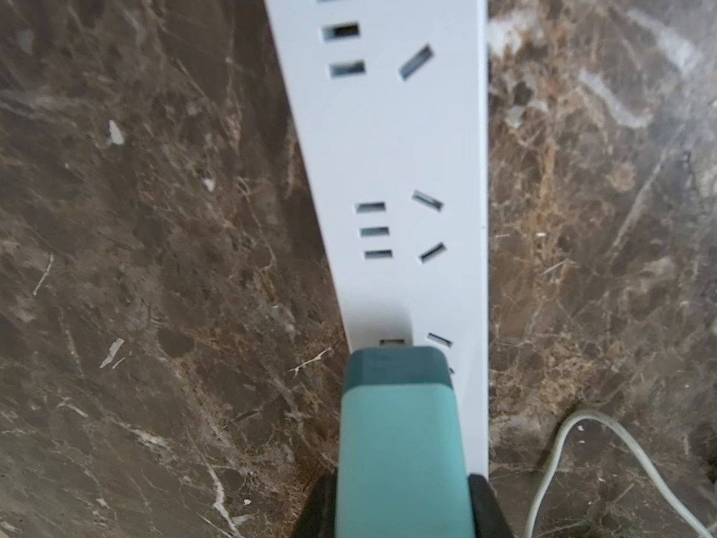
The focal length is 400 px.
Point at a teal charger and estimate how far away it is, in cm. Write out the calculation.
Location: (403, 504)
Endpoints: (337, 486), (467, 482)
Size in the image = sqrt((467 - 337)^2 + (486 - 482)^2) = 130 px
Actual size ≈ 2.5 cm
Depth = focal length * actual size / size in the image = 400 * 2.5 / 130 = 7.7 cm
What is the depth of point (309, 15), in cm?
7.7
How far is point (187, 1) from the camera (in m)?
0.11
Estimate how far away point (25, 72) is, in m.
0.12
